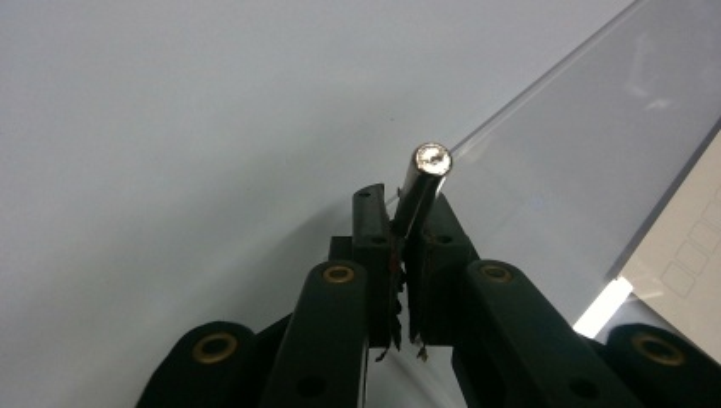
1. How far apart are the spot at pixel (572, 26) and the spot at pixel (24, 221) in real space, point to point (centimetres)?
23.0 cm
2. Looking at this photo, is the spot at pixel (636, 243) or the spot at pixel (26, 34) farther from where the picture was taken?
The spot at pixel (26, 34)
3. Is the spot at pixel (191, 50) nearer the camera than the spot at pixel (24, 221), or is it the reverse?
The spot at pixel (24, 221)
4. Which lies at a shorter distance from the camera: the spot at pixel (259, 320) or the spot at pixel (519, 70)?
The spot at pixel (259, 320)
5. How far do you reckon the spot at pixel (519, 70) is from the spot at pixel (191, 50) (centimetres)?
13.8 cm
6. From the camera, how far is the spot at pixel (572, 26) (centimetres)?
16.8 cm
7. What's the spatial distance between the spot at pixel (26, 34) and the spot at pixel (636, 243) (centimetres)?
24.9 cm
